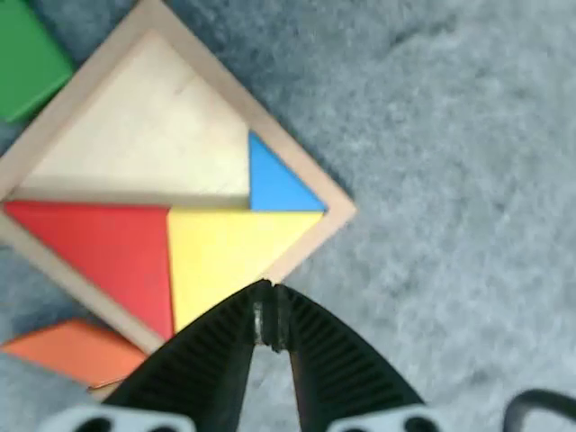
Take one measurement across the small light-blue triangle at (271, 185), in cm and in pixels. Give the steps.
Physical size ≈ 2.4 cm
Opposite edges: (250, 207), (289, 169)
Size in pixels = √((289 - 250)² + (207 - 169)²) = 54 px
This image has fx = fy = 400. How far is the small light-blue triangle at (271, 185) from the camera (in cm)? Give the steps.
Depth = focal length × physical size / size in pixels = 400 × 2.4 / 54 = 17.8 cm
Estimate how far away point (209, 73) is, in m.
0.168
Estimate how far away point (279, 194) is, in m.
0.177
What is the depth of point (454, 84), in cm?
17.6
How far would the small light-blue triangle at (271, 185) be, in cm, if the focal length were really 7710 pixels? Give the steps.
Depth = focal length × physical size / size in pixels = 7710 × 2.4 / 54 = 342.7 cm
